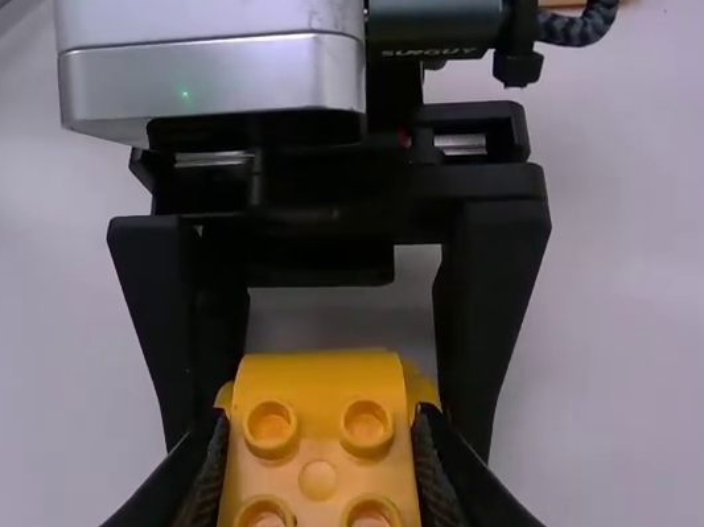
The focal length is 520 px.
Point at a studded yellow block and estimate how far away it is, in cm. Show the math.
Pixel: (320, 478)
Edge pixels: (229, 454), (411, 454)
Apparent size = 411 − 229 = 182 px
Actual size ≈ 3.1 cm
Depth = focal length × actual size / apparent size = 520 × 3.1 / 182 = 8.9 cm
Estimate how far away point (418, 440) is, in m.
0.089
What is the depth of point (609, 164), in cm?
22.9
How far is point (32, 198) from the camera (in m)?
0.243
